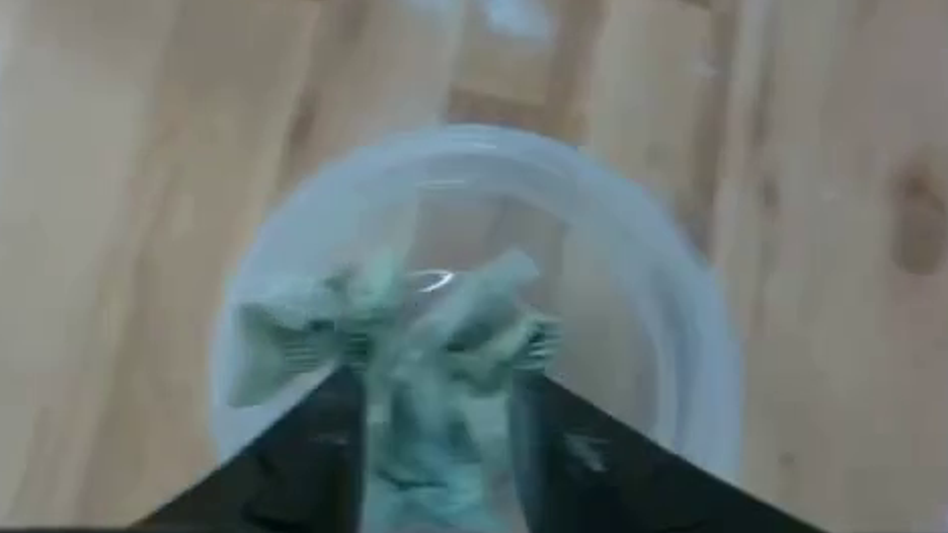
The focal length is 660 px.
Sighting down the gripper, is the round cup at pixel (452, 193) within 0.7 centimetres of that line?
no
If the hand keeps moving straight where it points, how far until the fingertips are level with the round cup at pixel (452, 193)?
9.7 centimetres
